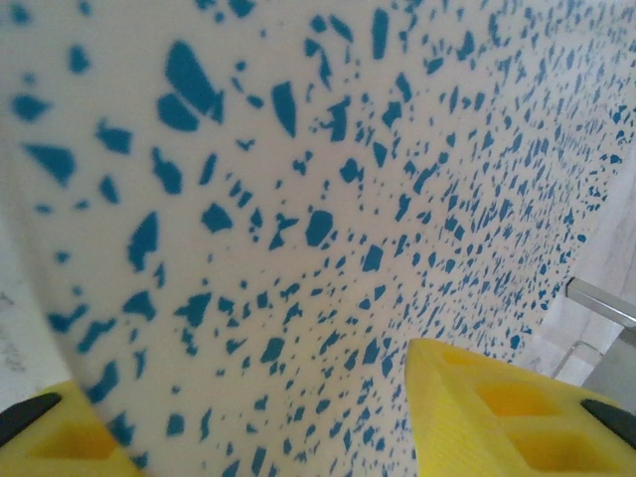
sensor-to-spot at pixel <41, 406> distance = 62 mm
the spot at pixel <461, 390> distance from lens = 67 mm
distance between the spot at pixel <414, 342> and the spot at pixel <507, 249> = 87 mm
the spot at pixel <461, 390> to the spot at pixel <237, 348> straight line = 42 mm
lens-to-spot at pixel <507, 249> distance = 154 mm
the spot at pixel <237, 348> z-depth = 77 mm
